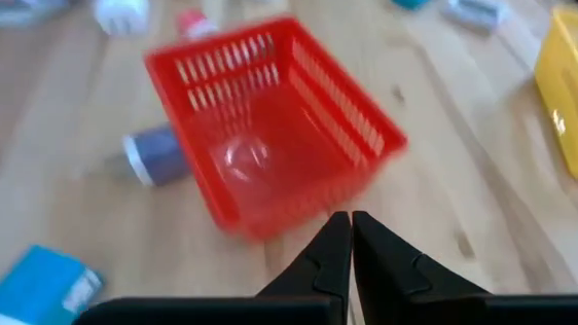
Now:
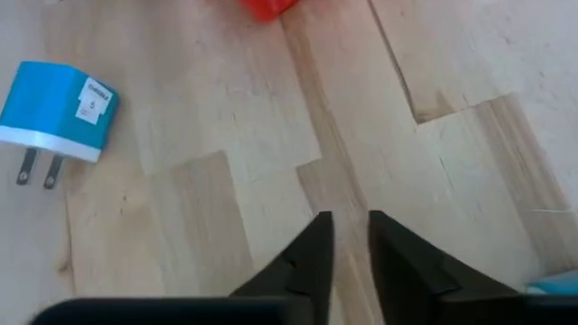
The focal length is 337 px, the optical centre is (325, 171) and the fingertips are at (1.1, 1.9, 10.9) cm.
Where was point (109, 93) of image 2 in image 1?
[99, 282]
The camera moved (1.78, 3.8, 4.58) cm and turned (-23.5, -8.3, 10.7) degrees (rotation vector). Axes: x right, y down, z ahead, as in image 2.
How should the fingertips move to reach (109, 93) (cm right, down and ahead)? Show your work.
Match in image 1: (99, 282)
Lens distortion: small
With the camera's turn undone = (99, 282) rotated by (23.5, 8.3, -10.7) degrees = (184, 168)
Parallax in x = 184 - 109 = 75 px
Pixels from centre = 184 - 325 = -141 px
Depth = (focal length · move right - pixels from centre · move ahead) / parallax = (337 · 1.78 - (-141) · 4.58) / 75 = (599.86 - (-645.78)) / 75 = 1245.64 / 75 = 16.6 cm
Right of the camera = (x - centre x) · depth / focal length = (109 - 325) · 16.6 / 337 = -10.6 cm
Down from the camera = (y - centre y) · depth / focal length = (93 - 171) · 16.6 / 337 = -3.8 cm
Offset = (right, down, depth) - fingertips = (-10.6, -3.8, 16.6) - (1.1, 1.9, 10.9) = (-11.7, -5.7, 5.7) cm
Would closing now pinch that exact spot? no
